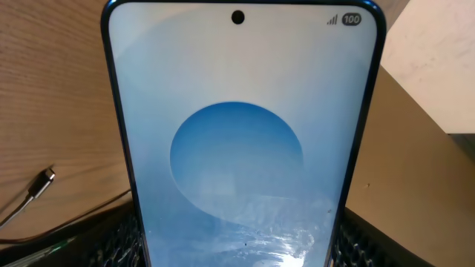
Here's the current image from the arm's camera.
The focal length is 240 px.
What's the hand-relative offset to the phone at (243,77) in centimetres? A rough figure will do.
0 cm right, 6 cm up and 0 cm back in the gripper frame.

